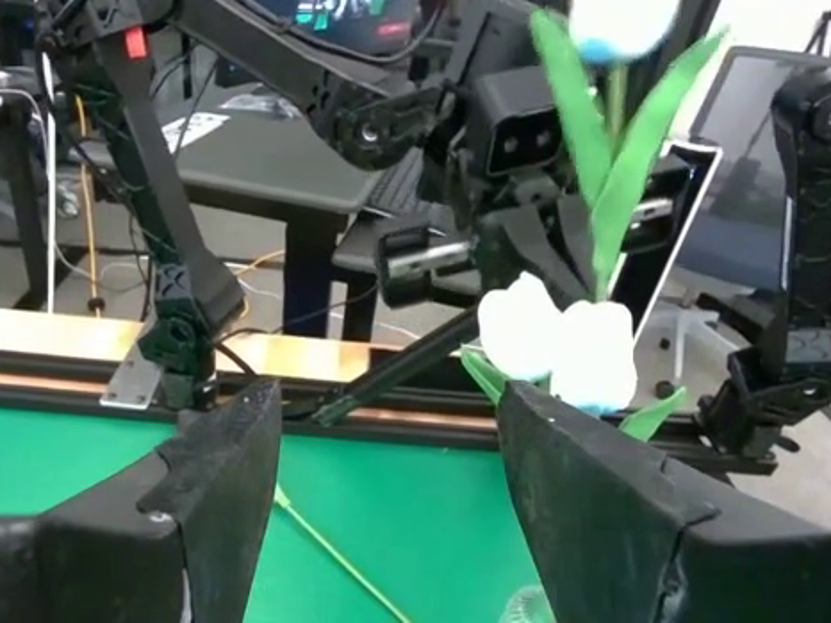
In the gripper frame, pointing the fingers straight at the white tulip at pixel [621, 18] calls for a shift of 89 mm to the right and 82 mm up.
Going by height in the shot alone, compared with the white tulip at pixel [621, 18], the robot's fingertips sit lower.
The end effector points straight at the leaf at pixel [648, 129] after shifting 108 mm to the right and 45 mm up.
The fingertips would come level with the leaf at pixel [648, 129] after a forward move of 133 mm.
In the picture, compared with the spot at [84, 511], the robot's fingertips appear higher.
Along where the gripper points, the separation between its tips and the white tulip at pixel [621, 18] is 128 mm.
